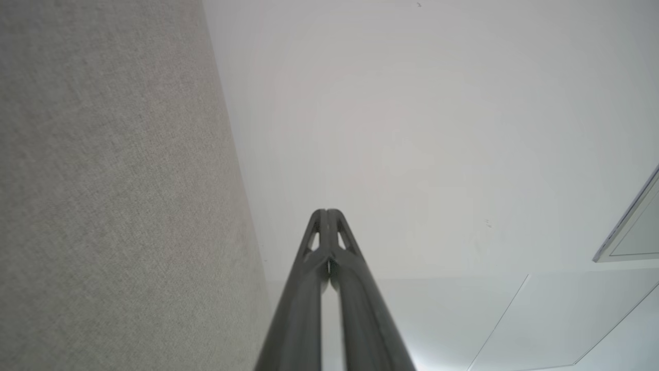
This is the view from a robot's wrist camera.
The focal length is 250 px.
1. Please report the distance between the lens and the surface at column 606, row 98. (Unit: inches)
around 19.1 inches
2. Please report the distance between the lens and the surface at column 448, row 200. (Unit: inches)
around 24.7 inches
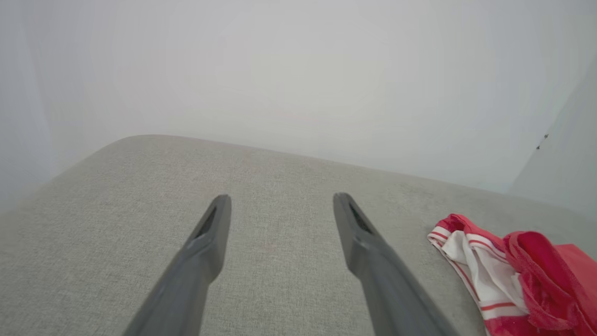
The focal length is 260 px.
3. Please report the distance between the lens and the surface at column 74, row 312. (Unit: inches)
around 7.3 inches
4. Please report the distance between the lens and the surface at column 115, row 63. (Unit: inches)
around 22.3 inches
